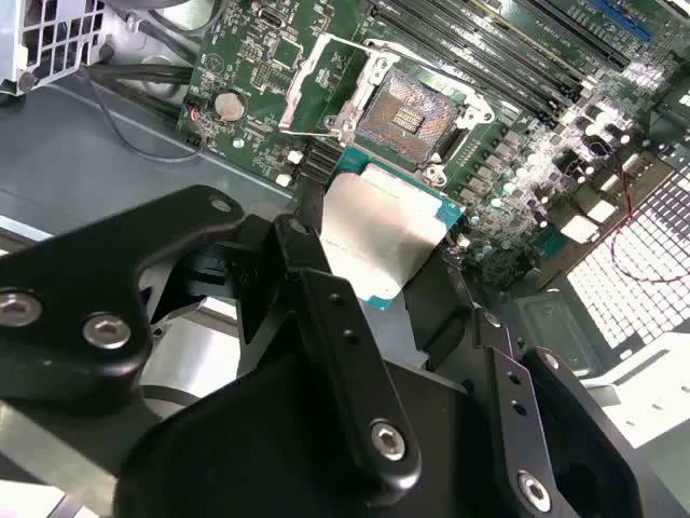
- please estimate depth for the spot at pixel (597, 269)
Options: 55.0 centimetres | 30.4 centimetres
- 30.4 centimetres
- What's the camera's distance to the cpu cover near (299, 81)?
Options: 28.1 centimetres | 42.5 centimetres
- 28.1 centimetres
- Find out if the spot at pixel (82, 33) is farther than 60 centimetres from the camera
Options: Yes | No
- No
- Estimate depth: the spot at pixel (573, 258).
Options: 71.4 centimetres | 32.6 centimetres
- 32.6 centimetres
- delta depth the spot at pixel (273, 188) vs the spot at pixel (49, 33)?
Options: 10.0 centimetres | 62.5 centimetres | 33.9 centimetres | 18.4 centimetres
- 10.0 centimetres
